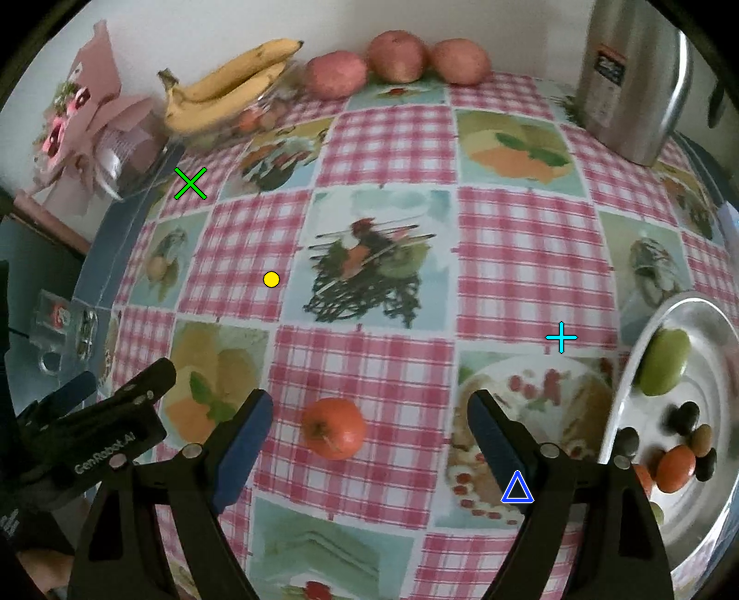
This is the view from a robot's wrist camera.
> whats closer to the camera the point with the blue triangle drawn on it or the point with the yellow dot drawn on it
the point with the blue triangle drawn on it
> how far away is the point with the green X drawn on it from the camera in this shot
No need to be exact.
30 cm
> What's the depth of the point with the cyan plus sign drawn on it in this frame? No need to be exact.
15 cm
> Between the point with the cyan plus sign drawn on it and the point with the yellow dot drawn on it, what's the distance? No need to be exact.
22 cm
